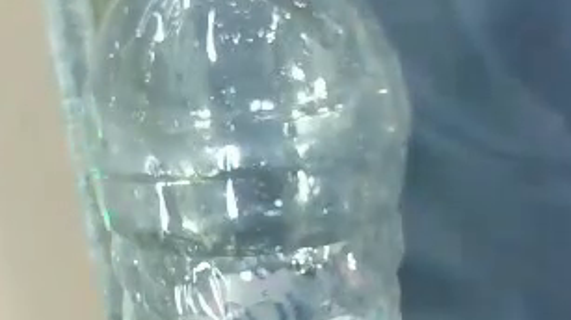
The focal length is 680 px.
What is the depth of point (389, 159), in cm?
9.3
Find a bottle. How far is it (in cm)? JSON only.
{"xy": [250, 105], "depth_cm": 8.4}
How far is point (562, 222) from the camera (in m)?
0.242
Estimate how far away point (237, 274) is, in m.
0.086
